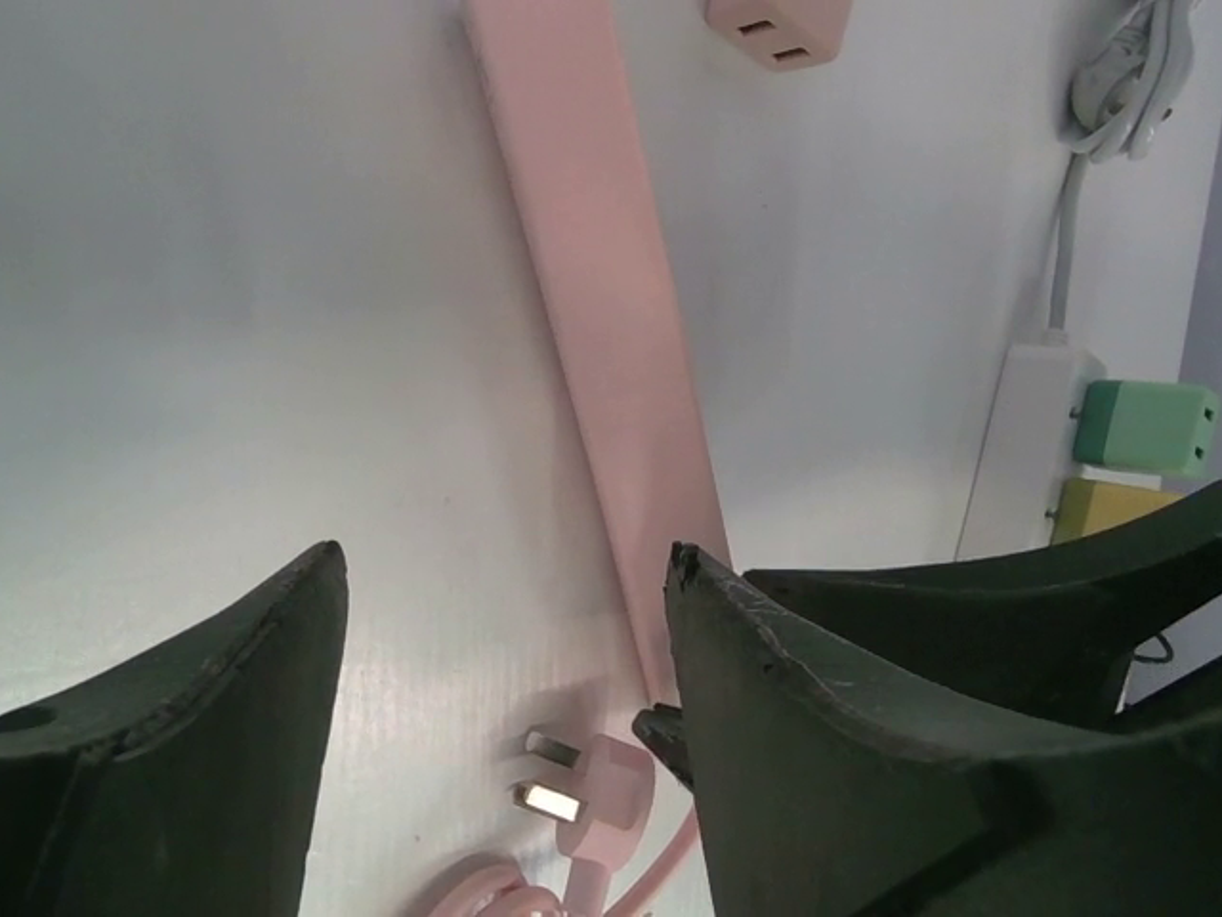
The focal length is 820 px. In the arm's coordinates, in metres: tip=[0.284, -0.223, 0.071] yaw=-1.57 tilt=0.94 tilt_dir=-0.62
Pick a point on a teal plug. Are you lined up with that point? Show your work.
Teal plug: at (1148, 421)
Going straight down, the gripper lands at: (345, 503)
Offset right in the picture ≈ 0.369 m
Offset up in the picture ≈ -0.003 m
Picture right, in the arm's axes = (cos(yaw), sin(yaw)) = (cos(-1.57), sin(-1.57)) = (0.001, -1.000)
Picture up, in the arm's axes = (-sin(yaw), cos(yaw)) = (1.000, 0.001)
Move = offset right × picture right + offset up × picture up = 0.369 × (0.001, -1.000) + (-0.003) × (1.000, 0.001) = (-0.003, -0.369) m
New position = tip + move = (0.284, -0.223) + (-0.003, -0.369) = (0.281, -0.592) m
Length of the move = √((-0.003)² + (-0.369)²) = 0.369 m
Lined up (within 0.02 m)? 0.369 ≥ 0.02, so no
